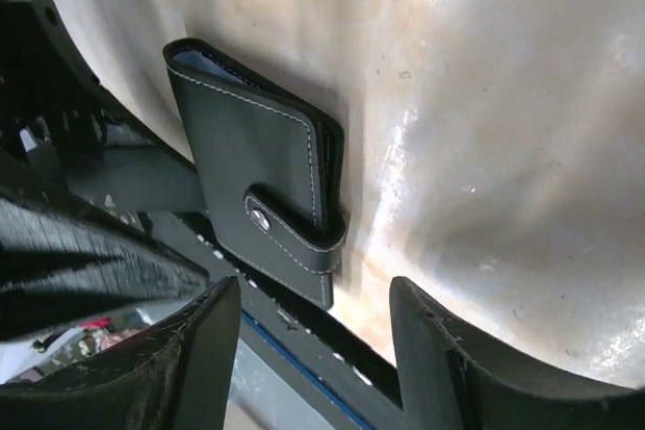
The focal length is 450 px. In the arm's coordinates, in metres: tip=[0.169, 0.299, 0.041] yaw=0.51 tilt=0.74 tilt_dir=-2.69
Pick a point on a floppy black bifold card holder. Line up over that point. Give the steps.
Floppy black bifold card holder: pixel (266, 143)
Spot straight below the gripper: (371, 234)
Error right in the picture ≈ -0.035 m
Error up in the picture ≈ 0.031 m
Picture right, in the arm's axes = (cos(yaw), sin(yaw)) = (cos(0.51), sin(0.51)) = (0.873, 0.488)
Picture up, in the arm's axes = (-sin(yaw), cos(yaw)) = (-0.488, 0.873)
Move = error right · picture right + error up · picture up = -0.035 · (0.873, 0.488) + 0.031 · (-0.488, 0.873) = (-0.046, 0.010) m
Target = tip + move = (0.169, 0.299) + (-0.046, 0.010) = (0.123, 0.309) m
Distance to move = √((-0.046)² + 0.010²) = 0.047 m
Lined up before moving (within 0.02 m)? 0.047 ≥ 0.02, so no
